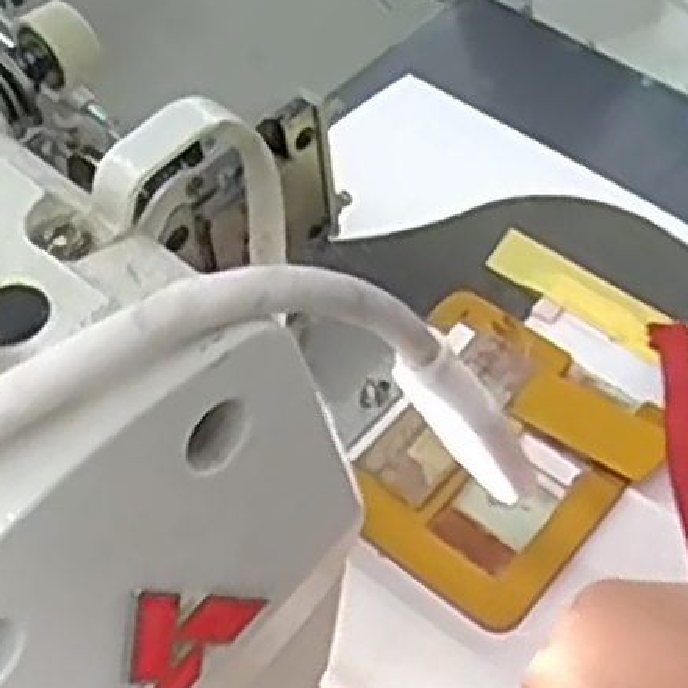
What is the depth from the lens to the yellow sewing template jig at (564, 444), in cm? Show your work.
Edge pixels: (567, 352), (418, 582)
Real span across the view ≈ 10.7 cm
Span in the image = sqrt((567 - 418)^2 + (582 - 352)^2) = 274 px
Focal length ≈ 1250 px
Distance from the camera = focal length * real span / span in the image = 1250 * 10.7 / 274 = 48.8 cm
